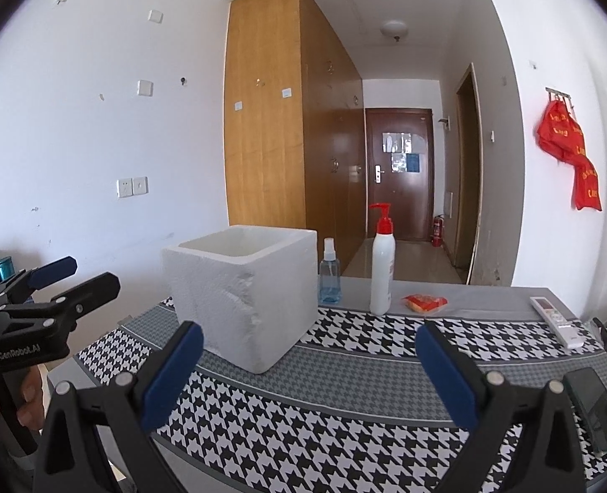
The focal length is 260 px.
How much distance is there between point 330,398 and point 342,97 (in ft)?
8.66

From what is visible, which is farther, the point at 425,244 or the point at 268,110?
the point at 425,244

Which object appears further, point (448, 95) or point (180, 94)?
point (448, 95)

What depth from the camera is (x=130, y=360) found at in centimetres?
31.4

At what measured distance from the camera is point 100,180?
33.51 inches

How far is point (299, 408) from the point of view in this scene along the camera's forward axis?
0.25m

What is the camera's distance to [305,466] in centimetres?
17.5

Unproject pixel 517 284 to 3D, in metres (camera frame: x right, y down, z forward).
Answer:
(1.201, 0.207, 1.057)

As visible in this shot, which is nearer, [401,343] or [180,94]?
[401,343]

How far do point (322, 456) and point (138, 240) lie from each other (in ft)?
4.14

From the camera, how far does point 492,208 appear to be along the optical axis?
1441 millimetres

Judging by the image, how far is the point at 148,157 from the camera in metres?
1.09

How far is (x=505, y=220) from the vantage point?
1.22 metres

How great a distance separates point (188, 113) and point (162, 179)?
0.45 meters

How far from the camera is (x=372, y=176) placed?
12.144 feet

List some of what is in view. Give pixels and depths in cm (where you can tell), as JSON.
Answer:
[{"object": "foam box", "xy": [241, 292], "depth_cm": 27.5}, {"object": "white remote", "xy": [556, 321]}, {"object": "dark phone", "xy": [595, 409]}, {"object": "blue spray bottle", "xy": [329, 277], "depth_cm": 49.5}, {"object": "small red soft packet", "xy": [424, 302], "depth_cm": 42.9}]

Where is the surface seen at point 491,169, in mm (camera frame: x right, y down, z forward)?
(1342, -563, 1417)

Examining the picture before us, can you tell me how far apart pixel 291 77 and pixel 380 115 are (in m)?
2.58
